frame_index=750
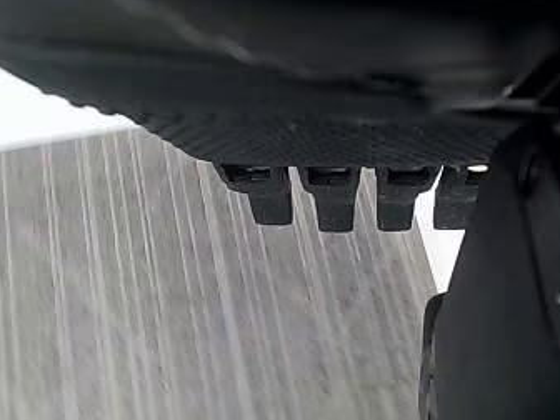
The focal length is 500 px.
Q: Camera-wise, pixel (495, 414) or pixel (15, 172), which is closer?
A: pixel (495, 414)
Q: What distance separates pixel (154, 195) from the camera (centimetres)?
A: ~70.8 cm
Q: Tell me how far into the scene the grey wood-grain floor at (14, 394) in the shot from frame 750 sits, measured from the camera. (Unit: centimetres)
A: ~60.5 cm
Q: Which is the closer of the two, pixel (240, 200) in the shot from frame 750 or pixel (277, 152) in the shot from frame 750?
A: pixel (277, 152) in the shot from frame 750
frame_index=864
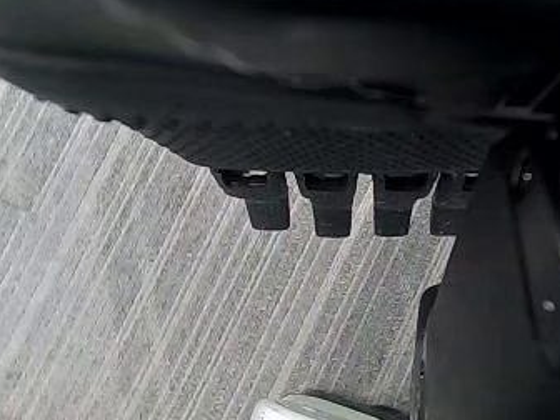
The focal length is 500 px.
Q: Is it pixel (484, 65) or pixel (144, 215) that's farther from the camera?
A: pixel (144, 215)
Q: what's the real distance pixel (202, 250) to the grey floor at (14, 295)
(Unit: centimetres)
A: ~22.2 cm
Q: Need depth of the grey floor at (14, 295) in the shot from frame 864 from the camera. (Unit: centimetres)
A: ~63.7 cm
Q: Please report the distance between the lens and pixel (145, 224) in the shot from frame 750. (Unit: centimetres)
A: ~69.1 cm
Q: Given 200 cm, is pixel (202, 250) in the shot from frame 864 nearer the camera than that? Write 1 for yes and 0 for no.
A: 1
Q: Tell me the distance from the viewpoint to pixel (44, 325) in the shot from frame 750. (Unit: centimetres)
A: ~63.9 cm
